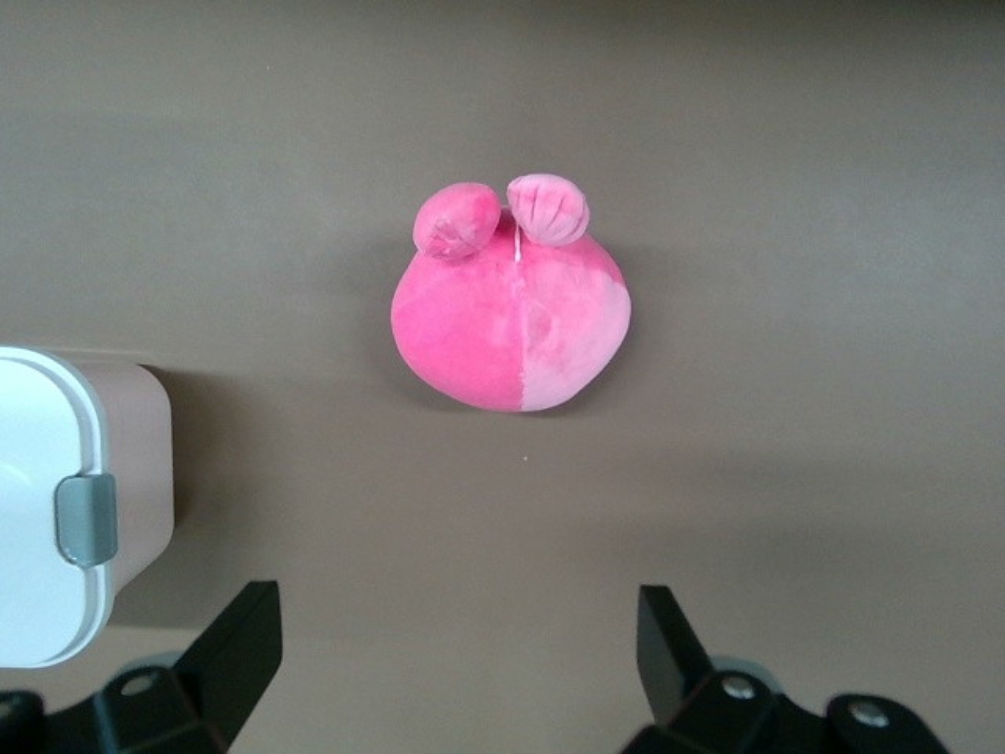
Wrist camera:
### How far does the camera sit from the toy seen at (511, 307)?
approx. 41.9 centimeters

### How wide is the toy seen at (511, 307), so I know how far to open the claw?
approx. 18.2 centimeters

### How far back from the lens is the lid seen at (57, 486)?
approx. 42.3 centimeters

